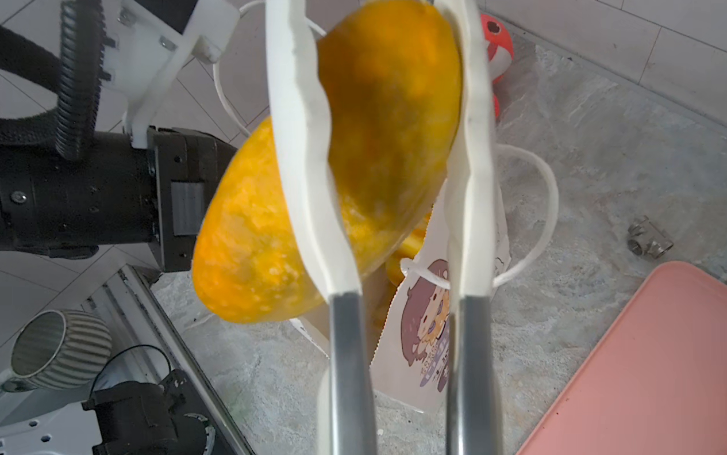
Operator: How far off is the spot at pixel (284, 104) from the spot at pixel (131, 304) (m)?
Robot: About 0.673 m, straight-line.
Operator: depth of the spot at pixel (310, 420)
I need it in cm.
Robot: I'd estimate 47.6 cm.
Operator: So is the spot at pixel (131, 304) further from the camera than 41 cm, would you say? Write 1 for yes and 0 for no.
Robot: 1
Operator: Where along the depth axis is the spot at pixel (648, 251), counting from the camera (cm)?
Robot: Maybe 42.4 cm.
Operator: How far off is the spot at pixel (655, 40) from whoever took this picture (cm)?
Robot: Around 51.1 cm.
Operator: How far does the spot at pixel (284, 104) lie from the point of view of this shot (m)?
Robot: The camera is 0.084 m from the spot at pixel (284, 104).
